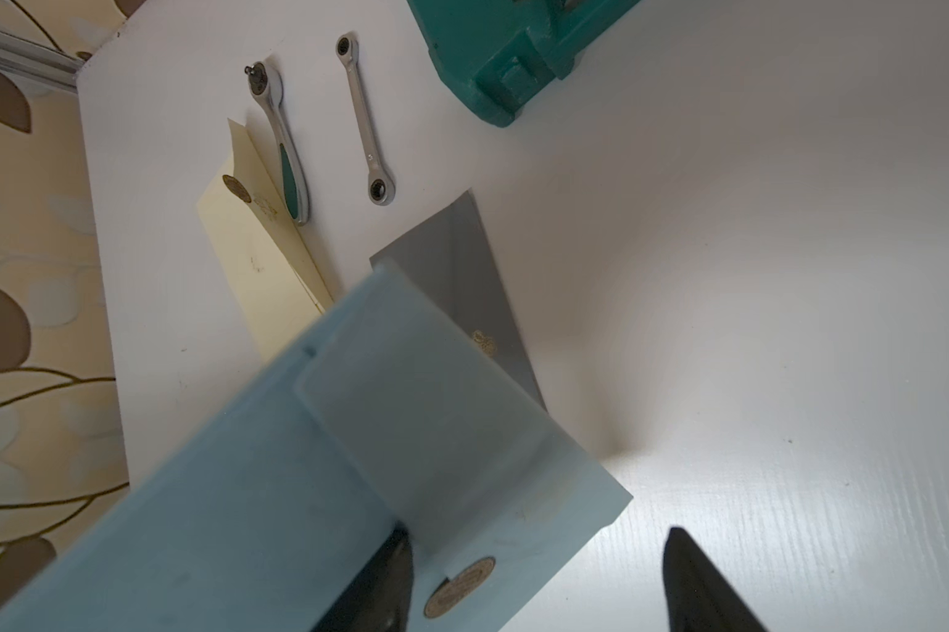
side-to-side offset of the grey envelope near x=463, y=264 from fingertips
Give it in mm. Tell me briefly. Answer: Best guess: 55 mm to the left.
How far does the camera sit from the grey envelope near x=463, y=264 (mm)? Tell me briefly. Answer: Roughly 314 mm.
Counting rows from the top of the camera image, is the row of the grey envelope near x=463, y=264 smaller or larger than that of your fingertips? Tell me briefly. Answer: The row number is smaller for the grey envelope near x=463, y=264.
